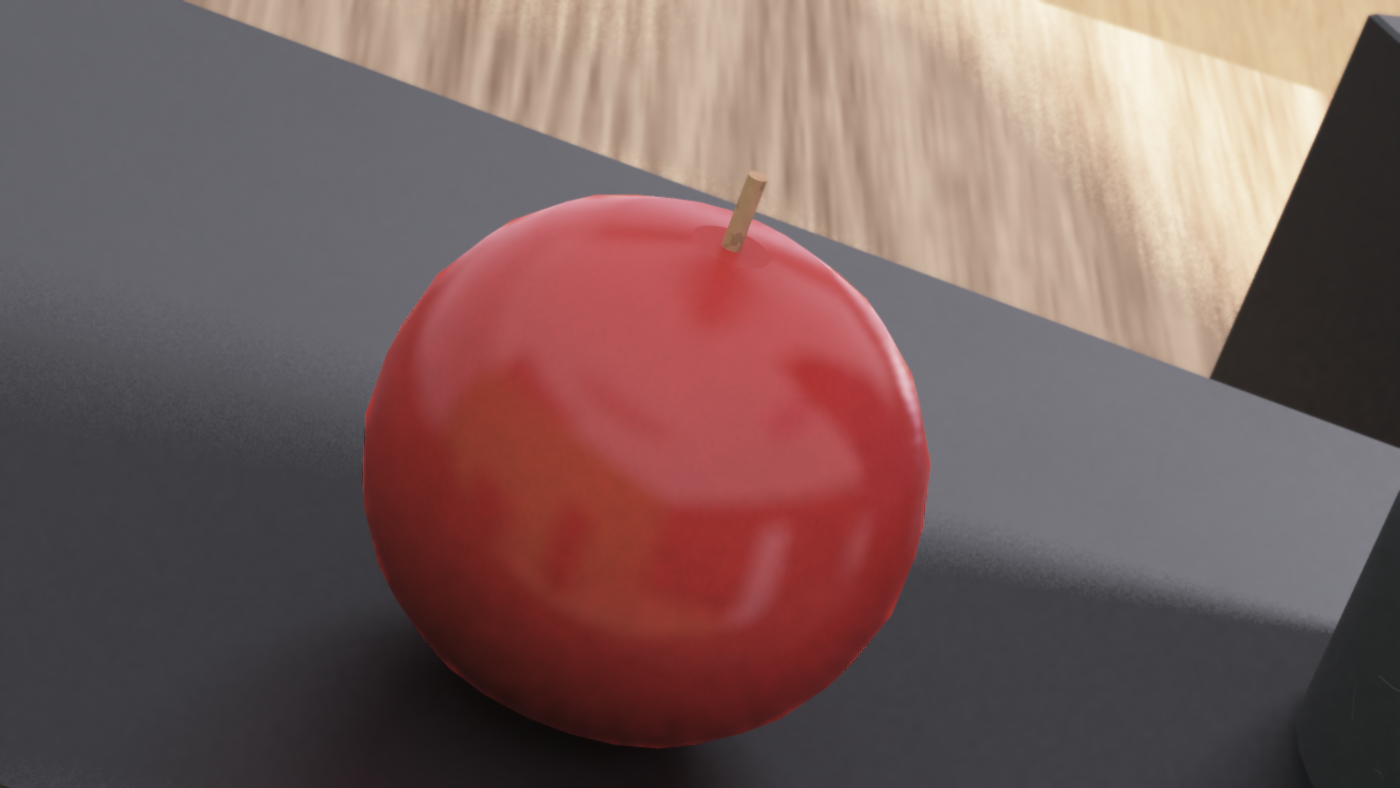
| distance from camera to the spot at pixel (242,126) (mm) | 764 |
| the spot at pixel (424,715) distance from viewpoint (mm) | 632 |
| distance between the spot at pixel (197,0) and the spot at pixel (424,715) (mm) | 954 |
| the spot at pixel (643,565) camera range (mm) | 603 |
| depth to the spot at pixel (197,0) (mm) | 1564 |
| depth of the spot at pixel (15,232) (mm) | 709 |
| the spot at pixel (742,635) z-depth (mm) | 610 |
